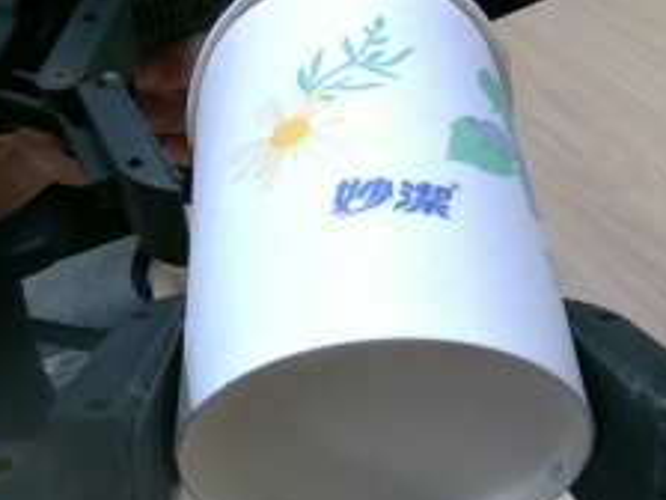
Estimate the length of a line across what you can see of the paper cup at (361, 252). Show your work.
Physical size ≈ 4.1 cm
Edges: (194, 252), (542, 252)
Size in the image = 542 − 194 = 348 px
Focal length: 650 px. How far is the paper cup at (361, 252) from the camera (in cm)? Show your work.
Depth = focal length × physical size ÷ size in the image = 650 × 4.1 ÷ 348 = 7.7 cm
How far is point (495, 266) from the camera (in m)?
0.067
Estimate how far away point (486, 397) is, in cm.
6.7
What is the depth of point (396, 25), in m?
0.088
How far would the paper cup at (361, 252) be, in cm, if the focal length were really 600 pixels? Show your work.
Depth = focal length × physical size ÷ size in the image = 600 × 4.1 ÷ 348 = 7.1 cm
